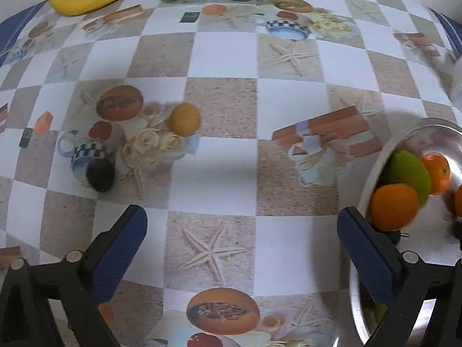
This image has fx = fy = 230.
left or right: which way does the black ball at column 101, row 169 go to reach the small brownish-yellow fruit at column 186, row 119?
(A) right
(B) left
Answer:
(A)
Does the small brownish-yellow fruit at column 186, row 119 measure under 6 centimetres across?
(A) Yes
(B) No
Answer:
(A)
